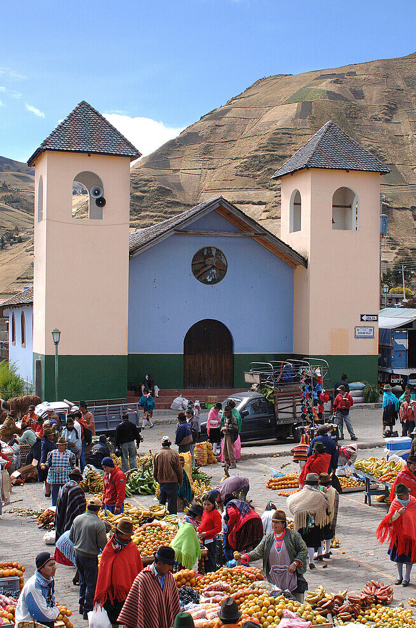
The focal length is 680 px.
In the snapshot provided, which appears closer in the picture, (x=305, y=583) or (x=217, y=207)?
(x=305, y=583)

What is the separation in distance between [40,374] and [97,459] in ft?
31.9

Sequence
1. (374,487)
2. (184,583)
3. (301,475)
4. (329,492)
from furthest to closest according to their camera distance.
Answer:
1. (374,487)
2. (301,475)
3. (329,492)
4. (184,583)

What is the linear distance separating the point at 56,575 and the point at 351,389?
60.3 ft

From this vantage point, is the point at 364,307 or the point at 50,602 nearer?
the point at 50,602

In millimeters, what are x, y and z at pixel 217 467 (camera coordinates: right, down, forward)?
(227, 3802, 16792)

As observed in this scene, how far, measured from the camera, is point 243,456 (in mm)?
17728

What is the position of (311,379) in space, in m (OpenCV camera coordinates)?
(3.13, 1.99, 20.58)

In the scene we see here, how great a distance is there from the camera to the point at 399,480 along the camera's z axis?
383 inches

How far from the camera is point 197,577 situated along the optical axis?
27.0 feet

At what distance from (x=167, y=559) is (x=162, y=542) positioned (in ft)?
10.2

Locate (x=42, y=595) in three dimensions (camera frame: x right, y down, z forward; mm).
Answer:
(-1598, 2719, 6546)

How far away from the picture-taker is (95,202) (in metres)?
24.6

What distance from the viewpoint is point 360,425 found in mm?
22178

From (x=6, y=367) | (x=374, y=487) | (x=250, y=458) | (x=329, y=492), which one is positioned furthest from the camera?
(x=6, y=367)

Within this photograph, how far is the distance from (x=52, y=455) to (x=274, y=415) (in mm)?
8749

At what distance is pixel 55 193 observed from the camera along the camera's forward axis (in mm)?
23559

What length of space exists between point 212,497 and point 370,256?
64.9ft

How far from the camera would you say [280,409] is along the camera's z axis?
19.5m

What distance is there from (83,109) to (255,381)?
1193 cm

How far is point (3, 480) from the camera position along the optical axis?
13.0 m

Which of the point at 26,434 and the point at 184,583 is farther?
the point at 26,434

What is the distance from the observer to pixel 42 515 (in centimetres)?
1194
